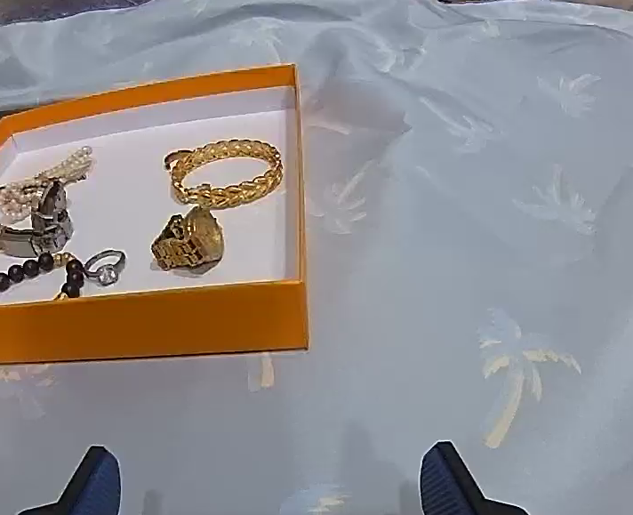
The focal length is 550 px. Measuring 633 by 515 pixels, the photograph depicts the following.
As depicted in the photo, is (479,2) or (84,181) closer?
(84,181)

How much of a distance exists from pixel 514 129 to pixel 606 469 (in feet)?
0.68

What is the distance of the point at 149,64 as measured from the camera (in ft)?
1.24

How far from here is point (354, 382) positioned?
179 mm

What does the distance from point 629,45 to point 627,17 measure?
0.10 metres

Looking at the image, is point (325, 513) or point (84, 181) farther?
point (84, 181)

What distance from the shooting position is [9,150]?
337 mm

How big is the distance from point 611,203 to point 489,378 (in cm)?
12.6

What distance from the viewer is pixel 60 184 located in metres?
0.30

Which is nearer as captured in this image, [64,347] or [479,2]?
[64,347]

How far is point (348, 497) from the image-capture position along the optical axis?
0.14m

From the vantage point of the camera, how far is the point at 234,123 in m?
0.34

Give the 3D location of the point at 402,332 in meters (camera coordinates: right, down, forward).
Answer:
(0.031, 0.026, 0.195)

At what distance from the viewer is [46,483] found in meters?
0.15

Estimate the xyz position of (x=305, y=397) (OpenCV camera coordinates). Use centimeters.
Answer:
(-0.3, 4.5, 17.5)

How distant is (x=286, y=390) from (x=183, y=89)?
23.1 centimetres

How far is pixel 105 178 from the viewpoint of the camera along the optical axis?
12.02 inches
